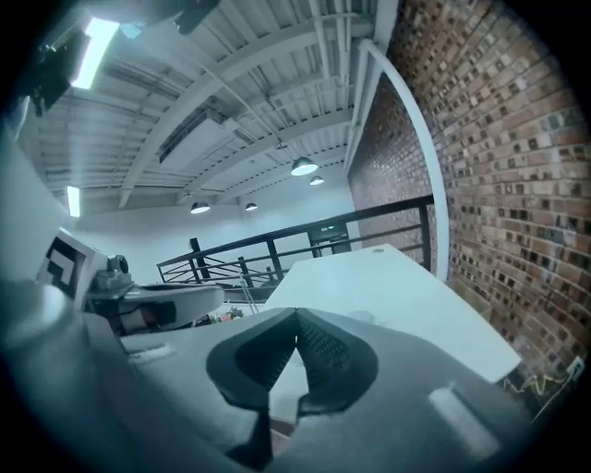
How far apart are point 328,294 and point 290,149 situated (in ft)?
13.312

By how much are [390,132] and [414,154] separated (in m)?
0.528

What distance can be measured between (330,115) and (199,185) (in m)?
3.635

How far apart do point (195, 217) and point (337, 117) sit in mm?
5097

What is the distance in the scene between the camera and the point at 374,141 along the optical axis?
183.9 cm

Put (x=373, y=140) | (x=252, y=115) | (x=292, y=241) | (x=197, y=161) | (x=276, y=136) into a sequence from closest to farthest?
1. (x=252, y=115)
2. (x=373, y=140)
3. (x=276, y=136)
4. (x=197, y=161)
5. (x=292, y=241)

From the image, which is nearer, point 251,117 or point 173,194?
point 251,117

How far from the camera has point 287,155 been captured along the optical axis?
393.1 cm

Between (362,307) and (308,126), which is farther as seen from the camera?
(308,126)

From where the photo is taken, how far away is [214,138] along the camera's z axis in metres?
1.743

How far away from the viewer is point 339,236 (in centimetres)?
634.3

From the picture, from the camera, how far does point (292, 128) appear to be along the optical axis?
8.053ft

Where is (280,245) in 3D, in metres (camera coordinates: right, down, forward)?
(-0.710, 0.394, 6.197)

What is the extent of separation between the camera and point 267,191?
5699mm

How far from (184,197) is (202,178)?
3.177 ft

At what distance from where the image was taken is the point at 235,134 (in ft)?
6.581

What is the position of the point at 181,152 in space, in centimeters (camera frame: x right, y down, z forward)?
(-190.5, -139.0, 173.0)

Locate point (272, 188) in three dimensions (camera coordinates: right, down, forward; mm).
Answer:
(-974, -1990, 5639)

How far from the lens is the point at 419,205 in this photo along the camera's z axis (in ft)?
2.929

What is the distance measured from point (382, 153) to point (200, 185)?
4.179 meters

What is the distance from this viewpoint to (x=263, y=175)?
4.676 meters

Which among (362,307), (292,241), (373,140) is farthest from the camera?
(292,241)

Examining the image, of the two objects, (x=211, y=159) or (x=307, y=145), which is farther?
(x=307, y=145)
